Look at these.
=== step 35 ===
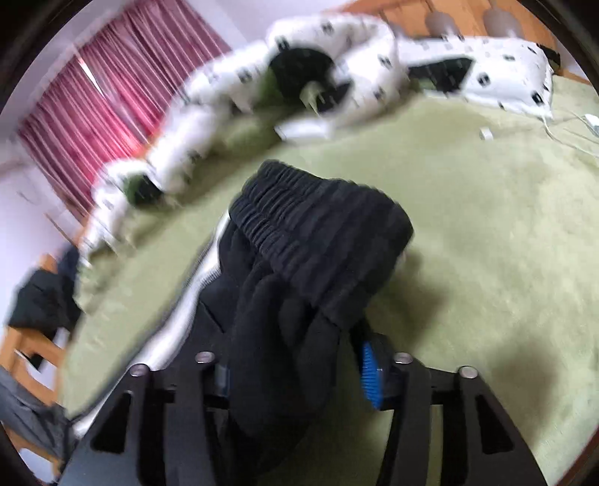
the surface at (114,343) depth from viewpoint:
34.6 cm
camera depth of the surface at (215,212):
44.6 cm
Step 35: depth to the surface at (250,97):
41.7 cm
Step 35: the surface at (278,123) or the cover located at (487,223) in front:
the cover located at (487,223)
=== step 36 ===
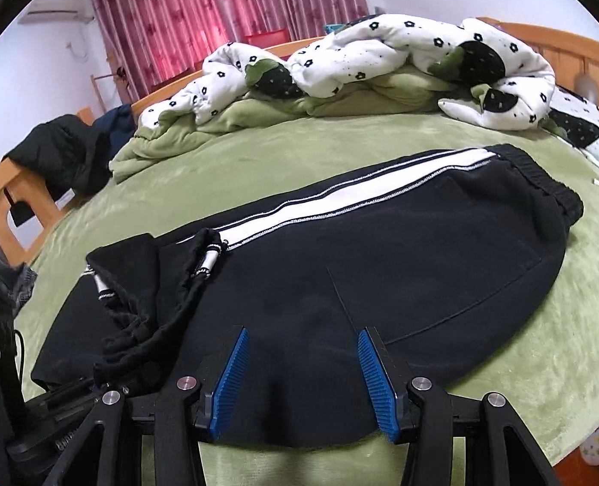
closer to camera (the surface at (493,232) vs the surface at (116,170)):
the surface at (493,232)
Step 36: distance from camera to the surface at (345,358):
15.4 cm
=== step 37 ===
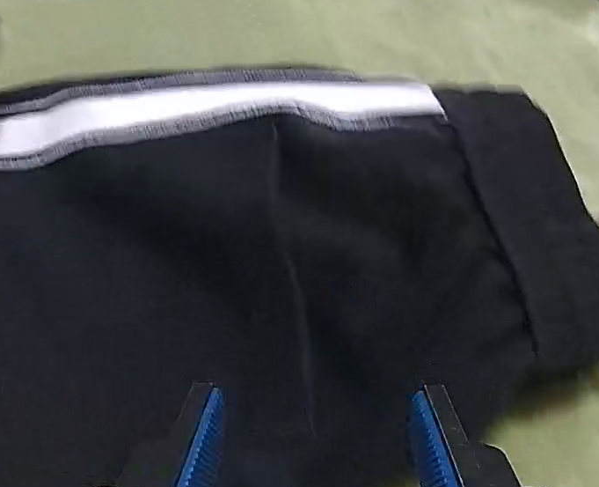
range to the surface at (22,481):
16.8 cm
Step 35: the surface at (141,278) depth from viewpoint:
45.8 cm
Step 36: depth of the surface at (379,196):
27.8 cm
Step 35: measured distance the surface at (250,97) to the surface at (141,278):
49.7 cm
